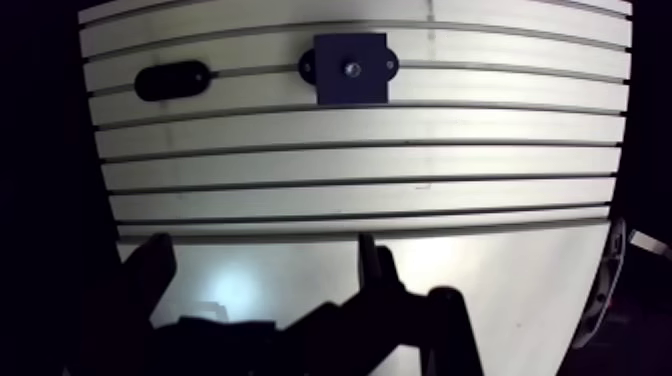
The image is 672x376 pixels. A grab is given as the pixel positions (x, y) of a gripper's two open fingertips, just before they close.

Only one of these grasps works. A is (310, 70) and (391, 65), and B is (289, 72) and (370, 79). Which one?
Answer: A

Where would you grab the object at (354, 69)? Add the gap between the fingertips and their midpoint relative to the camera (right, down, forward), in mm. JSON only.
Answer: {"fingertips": [[309, 68], [392, 66]], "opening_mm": 90, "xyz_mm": [20, -142, 399]}

